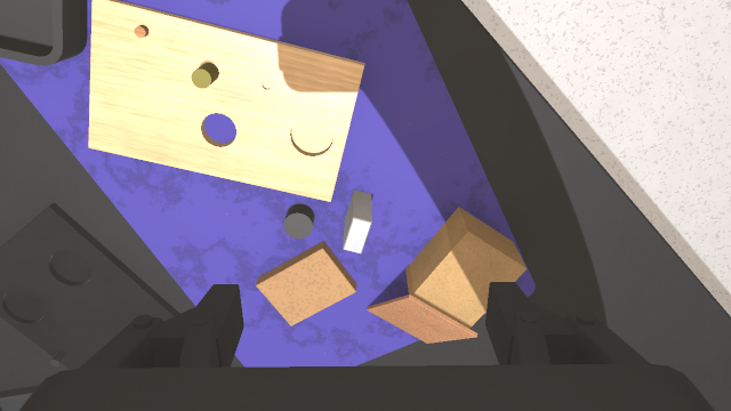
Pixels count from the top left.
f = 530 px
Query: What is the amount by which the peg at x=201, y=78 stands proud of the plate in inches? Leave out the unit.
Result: 1
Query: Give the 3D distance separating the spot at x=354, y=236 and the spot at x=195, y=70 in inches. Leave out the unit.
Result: 7
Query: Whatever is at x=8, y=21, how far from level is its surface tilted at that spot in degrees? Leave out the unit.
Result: 0
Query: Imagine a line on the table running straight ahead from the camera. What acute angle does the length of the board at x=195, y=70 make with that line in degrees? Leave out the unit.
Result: 75
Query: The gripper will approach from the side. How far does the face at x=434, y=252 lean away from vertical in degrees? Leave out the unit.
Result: 0
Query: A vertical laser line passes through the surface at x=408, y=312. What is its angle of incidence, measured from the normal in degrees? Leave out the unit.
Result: 40
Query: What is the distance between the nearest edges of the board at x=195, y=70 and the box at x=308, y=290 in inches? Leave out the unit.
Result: 2
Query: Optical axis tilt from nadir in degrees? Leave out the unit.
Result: 26
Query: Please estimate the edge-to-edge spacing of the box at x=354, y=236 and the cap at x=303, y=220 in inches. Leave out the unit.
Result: 1
